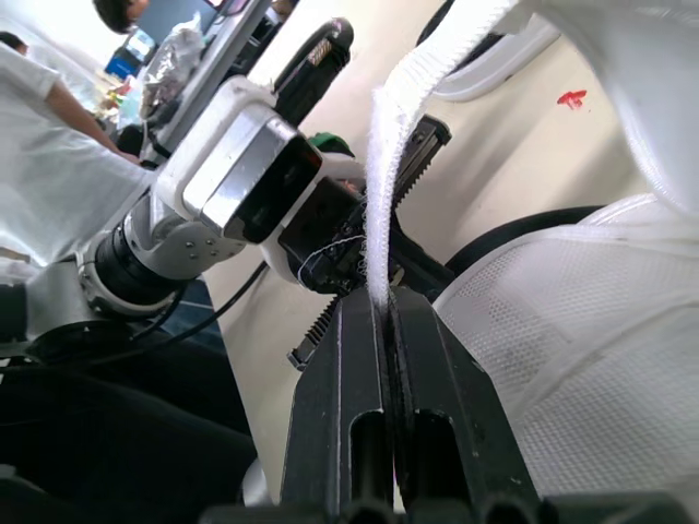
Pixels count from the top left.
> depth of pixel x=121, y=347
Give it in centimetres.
I'd say 30.5 centimetres.
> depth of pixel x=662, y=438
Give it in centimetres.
I'd say 8.7 centimetres.
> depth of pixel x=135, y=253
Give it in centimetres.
I'd say 24.6 centimetres.
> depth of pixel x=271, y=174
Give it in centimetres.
I'd say 13.3 centimetres.
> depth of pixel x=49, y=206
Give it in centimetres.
I'd say 106.6 centimetres.
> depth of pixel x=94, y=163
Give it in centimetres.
I'd say 111.7 centimetres.
